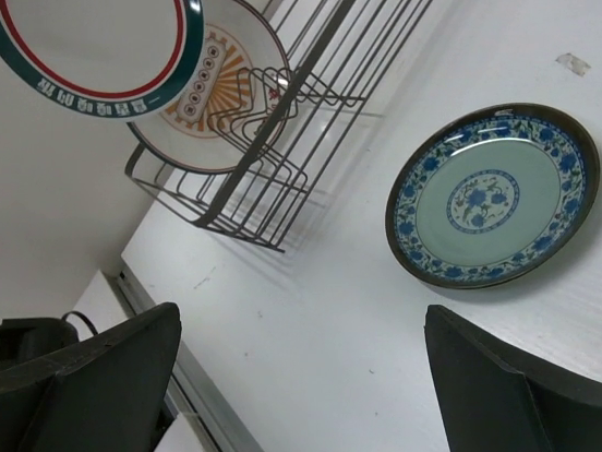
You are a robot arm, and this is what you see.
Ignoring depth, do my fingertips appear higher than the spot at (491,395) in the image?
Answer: Yes.
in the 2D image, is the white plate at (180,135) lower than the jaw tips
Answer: No.
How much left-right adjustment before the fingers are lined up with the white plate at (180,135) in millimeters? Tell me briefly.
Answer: Looks like 149 millimeters left.
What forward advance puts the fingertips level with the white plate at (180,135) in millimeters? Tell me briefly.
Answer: 329 millimeters or so.
